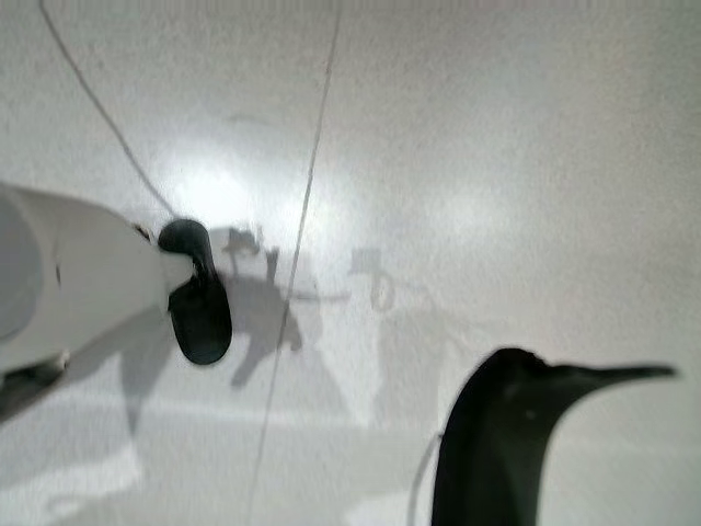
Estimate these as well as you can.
Query: Along the viewing direction, how far away is pixel (x=244, y=393)?
[1] 0.132 m
[2] 0.243 m
[3] 0.072 m
Result: 2
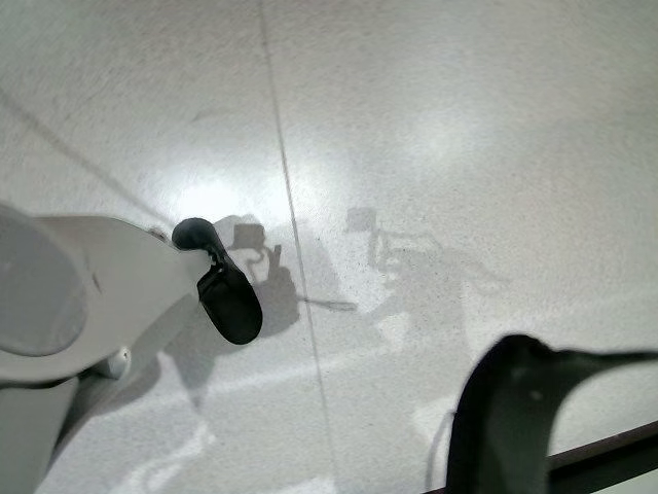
Query: Along the viewing direction, how far away is pixel (x=642, y=322)?
[1] 0.471 m
[2] 0.248 m
[3] 0.130 m
Result: 2
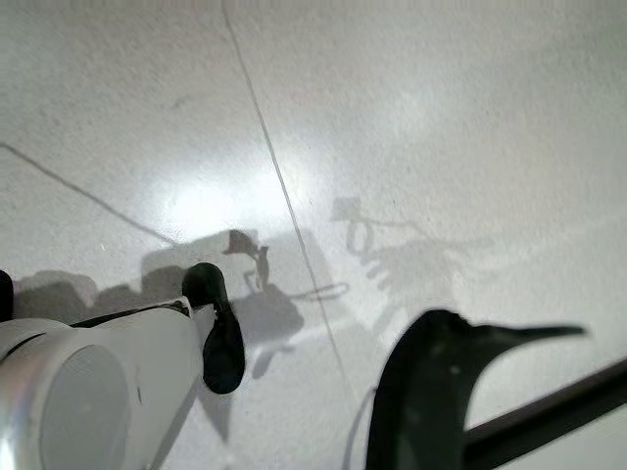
Query: Along the viewing direction, how far away is pixel (x=591, y=371)?
[1] 2.126 m
[2] 0.248 m
[3] 1.039 m
[4] 0.508 m
Result: 2
